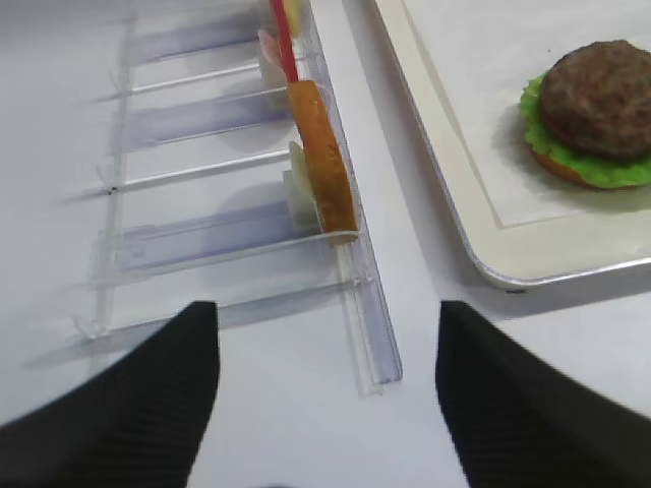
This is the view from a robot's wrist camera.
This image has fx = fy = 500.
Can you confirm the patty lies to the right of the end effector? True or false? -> True
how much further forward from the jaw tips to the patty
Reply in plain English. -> In the gripper's forward direction, the gap from the tips to the patty measures 22.3cm.
